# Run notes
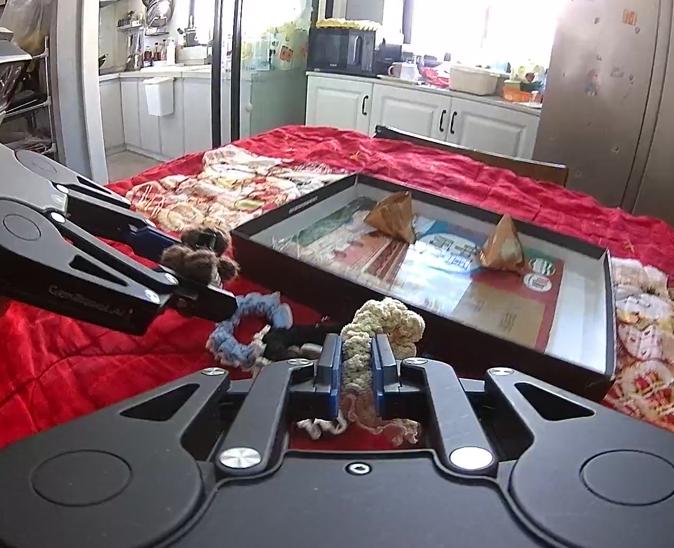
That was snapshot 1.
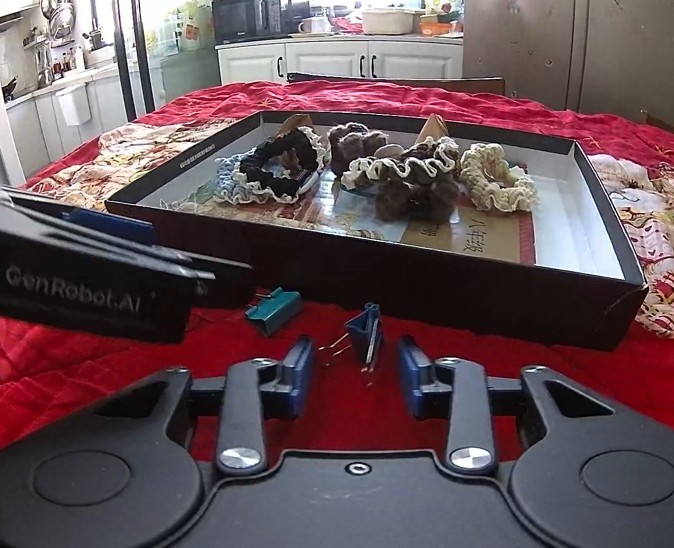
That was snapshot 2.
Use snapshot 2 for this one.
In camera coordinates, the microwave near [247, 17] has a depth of 173.9 cm.
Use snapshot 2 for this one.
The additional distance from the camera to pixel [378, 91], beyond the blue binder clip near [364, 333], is 40.2 cm.
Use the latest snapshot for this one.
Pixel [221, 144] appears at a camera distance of 34.4 cm.
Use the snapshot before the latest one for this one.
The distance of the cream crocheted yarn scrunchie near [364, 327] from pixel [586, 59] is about 144.4 cm.
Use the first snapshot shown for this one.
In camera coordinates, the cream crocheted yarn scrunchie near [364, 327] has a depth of 15.4 cm.
